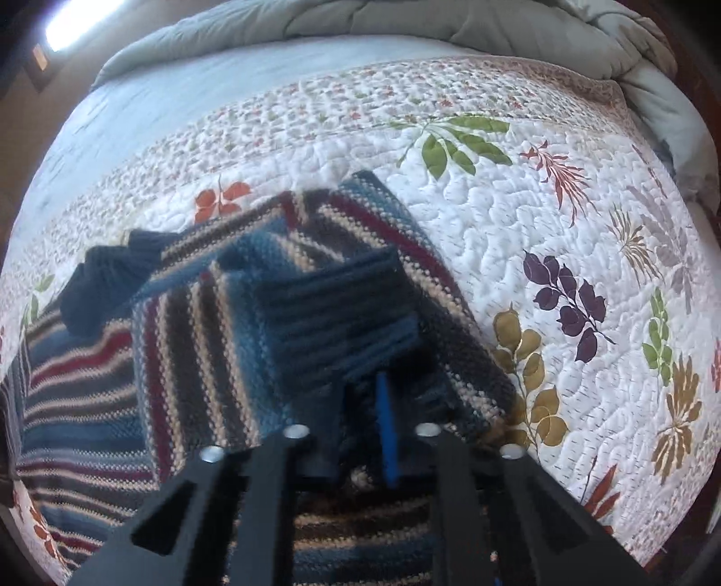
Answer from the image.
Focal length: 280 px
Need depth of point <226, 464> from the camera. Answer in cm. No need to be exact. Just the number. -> 6
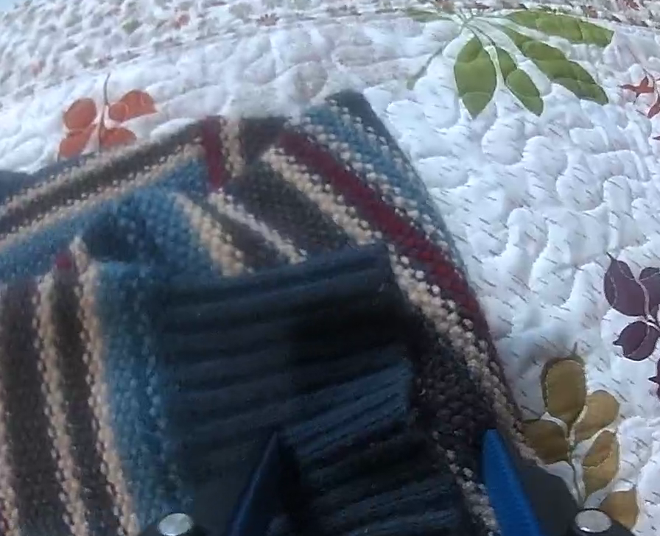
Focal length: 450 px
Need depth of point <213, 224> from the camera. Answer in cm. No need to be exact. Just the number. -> 14
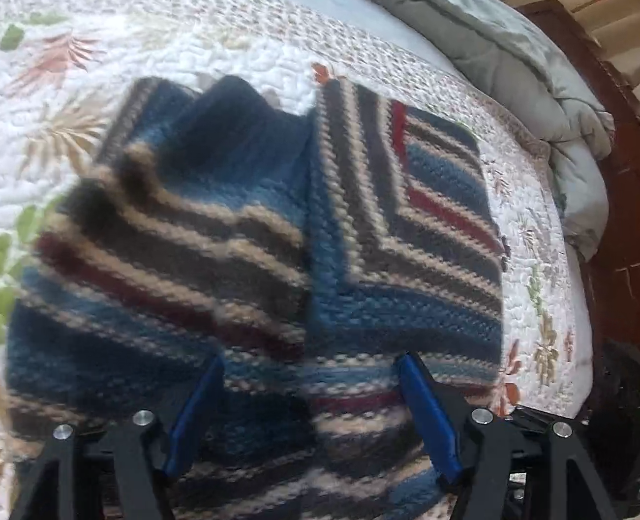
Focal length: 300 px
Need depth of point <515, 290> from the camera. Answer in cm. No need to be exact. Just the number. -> 35
